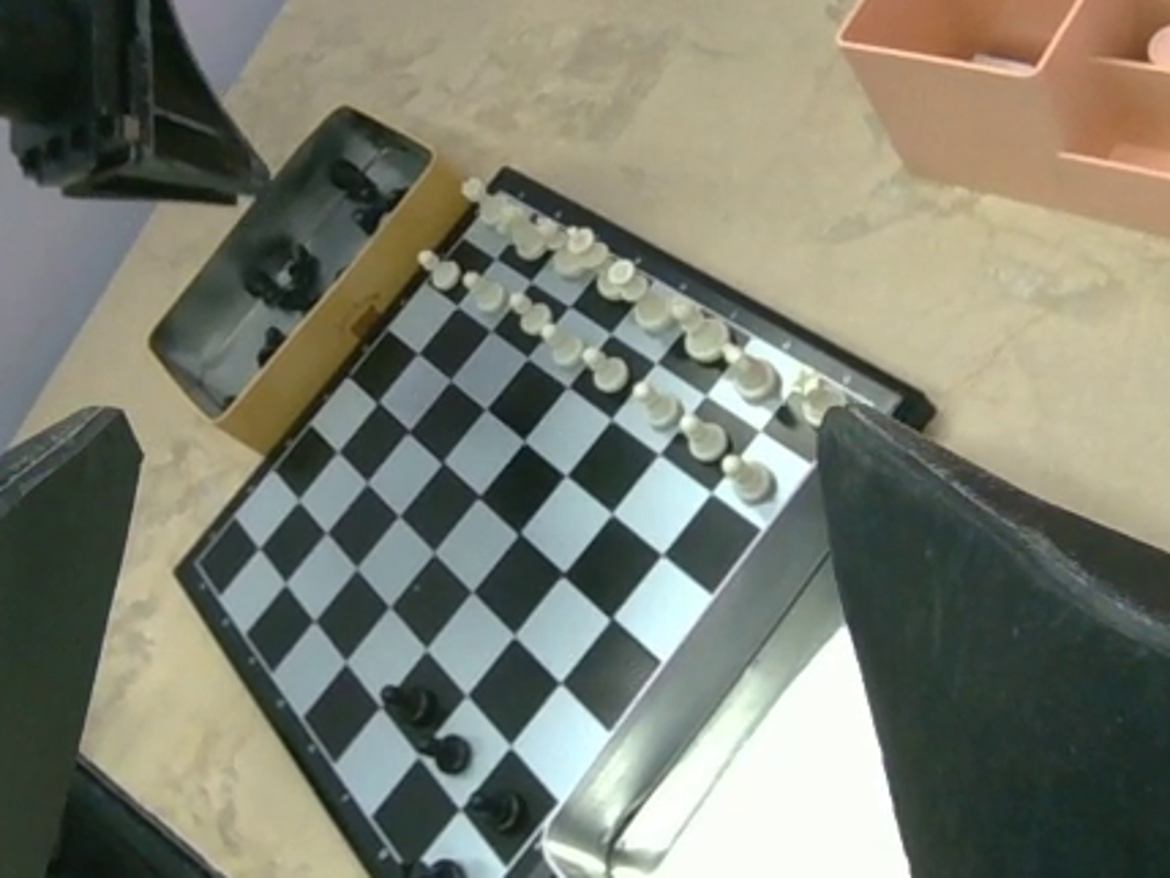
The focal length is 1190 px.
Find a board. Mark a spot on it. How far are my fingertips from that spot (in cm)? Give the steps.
Where the fingertips would meet: pixel (472, 429), depth ~ 15.0 cm
Board: pixel (475, 546), depth ~ 52.6 cm
Forward = object depth - fingertip depth = 52.6 - 15.0 = 37.6 cm
Right of the fingertips ~ -0.3 cm
Down from the fingertips ~ 9.0 cm
Distance = sqrt(forward**2 + right**2 + down**2) = sqrt(37.6**2 + (-0.3)**2 + 9.0**2) = 38.7 cm
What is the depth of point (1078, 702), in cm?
8.4
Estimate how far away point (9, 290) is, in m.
0.84
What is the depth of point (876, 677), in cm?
12.8
